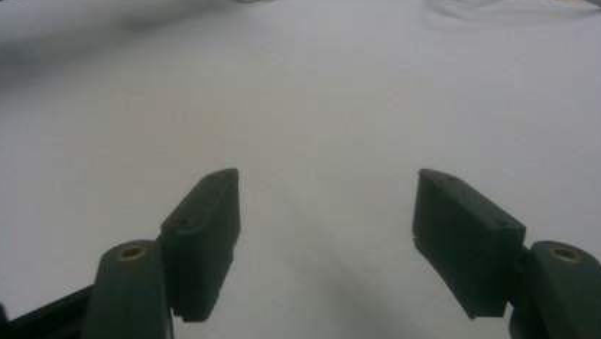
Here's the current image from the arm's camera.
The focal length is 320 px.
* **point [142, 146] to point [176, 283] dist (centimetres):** 17.1
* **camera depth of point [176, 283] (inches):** 2.7
